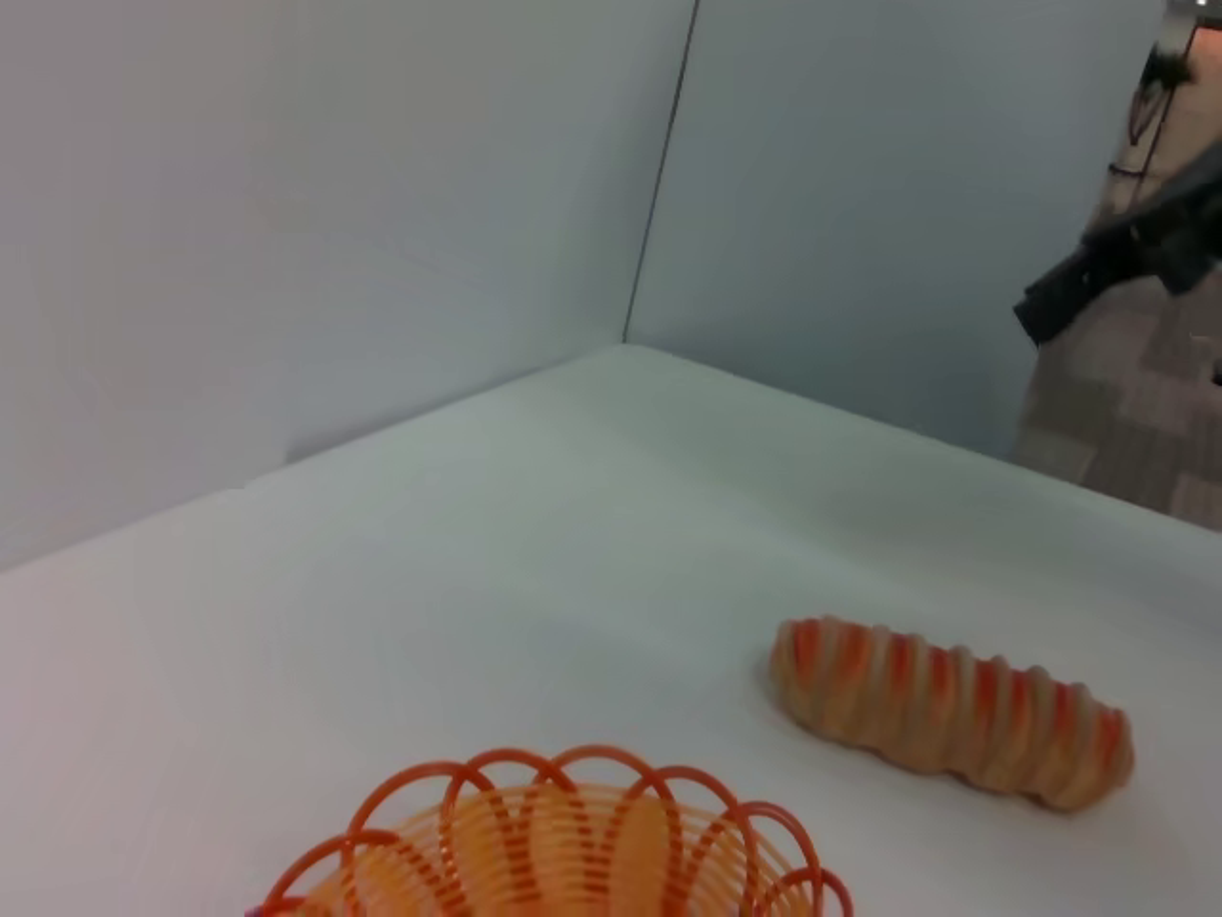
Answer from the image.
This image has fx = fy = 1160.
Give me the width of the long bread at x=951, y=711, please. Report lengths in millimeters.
Approximately 48 mm.
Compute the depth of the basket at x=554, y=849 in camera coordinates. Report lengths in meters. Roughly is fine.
About 0.33 m from the camera.
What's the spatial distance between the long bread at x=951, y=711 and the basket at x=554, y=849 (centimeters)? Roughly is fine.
Straight line: 18 cm.
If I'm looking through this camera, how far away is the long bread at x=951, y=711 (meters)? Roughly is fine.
I'd say 0.43 m.
